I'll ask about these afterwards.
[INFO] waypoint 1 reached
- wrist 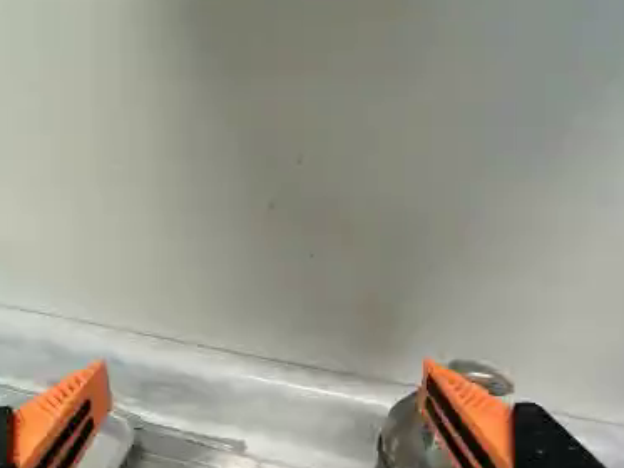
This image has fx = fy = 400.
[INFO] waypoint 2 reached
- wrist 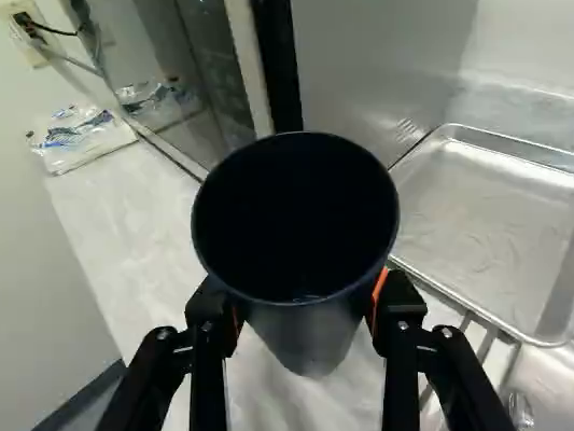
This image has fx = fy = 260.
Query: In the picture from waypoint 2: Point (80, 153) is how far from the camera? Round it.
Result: 54 centimetres.
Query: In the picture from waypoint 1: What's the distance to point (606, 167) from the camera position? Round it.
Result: 25 centimetres.
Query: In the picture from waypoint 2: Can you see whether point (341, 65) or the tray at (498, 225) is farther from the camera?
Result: The tray at (498, 225).
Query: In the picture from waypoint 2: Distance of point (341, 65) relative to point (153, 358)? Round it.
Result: 22 centimetres.
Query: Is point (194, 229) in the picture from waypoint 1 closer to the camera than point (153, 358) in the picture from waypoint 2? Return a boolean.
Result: False
